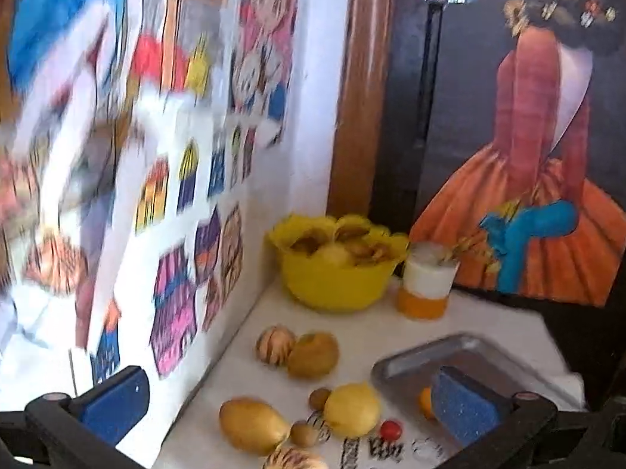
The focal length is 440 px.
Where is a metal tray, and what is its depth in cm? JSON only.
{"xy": [400, 375], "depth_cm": 51.7}
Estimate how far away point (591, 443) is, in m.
0.064
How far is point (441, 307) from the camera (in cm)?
63.9
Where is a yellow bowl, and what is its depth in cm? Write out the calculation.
Pixel: (328, 286)
Opposite edges: (279, 262), (397, 264)
Size in the image = √((397 − 279)² + (264 − 262)²) = 118 px
Physical size ≈ 16.5 cm
Depth = focal length × physical size ÷ size in the image = 440 × 16.5 ÷ 118 = 61.5 cm
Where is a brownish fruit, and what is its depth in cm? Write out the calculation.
Pixel: (315, 356)
Opposite edges: (313, 332), (313, 379)
Size in the image = 379 − 332 = 47 px
Physical size ≈ 5.2 cm
Depth = focal length × physical size ÷ size in the image = 440 × 5.2 ÷ 47 = 48.7 cm
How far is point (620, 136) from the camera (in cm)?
79.0
